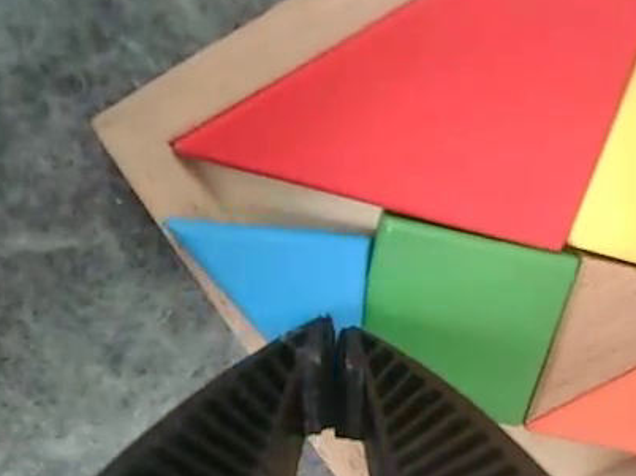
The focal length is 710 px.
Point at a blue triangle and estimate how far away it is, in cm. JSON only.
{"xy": [280, 268], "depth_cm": 12.0}
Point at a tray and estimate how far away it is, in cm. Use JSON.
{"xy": [135, 133], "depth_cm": 11.3}
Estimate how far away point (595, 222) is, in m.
0.120
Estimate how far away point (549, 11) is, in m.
0.109
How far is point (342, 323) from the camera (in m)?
0.124
